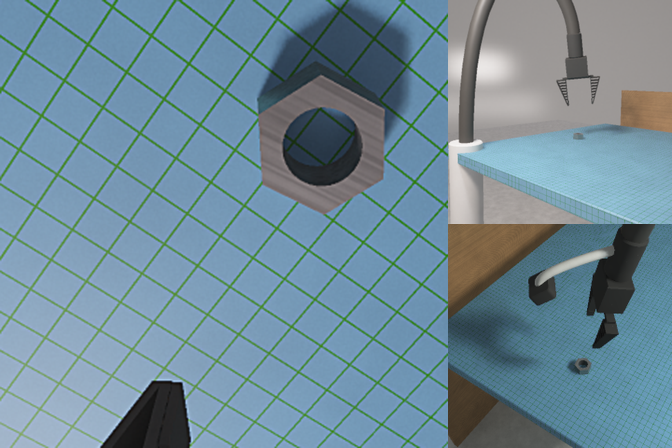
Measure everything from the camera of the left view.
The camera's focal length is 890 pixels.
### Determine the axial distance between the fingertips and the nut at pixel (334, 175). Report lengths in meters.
0.105 m.

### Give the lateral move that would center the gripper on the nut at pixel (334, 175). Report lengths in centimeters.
Left: 1.3 cm.

